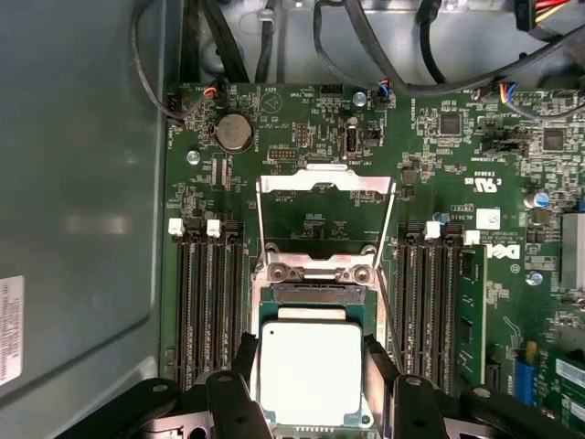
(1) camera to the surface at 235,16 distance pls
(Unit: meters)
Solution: Around 0.229 meters.
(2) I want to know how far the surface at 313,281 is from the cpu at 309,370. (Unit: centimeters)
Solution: The distance is about 6.4 centimeters.
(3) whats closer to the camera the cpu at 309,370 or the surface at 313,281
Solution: That's the cpu at 309,370.
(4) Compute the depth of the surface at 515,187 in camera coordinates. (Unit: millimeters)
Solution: Maybe 206 millimeters.
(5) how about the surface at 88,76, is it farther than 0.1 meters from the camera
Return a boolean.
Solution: true
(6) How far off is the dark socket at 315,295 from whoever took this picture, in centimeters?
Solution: Its depth is about 16.2 centimeters.
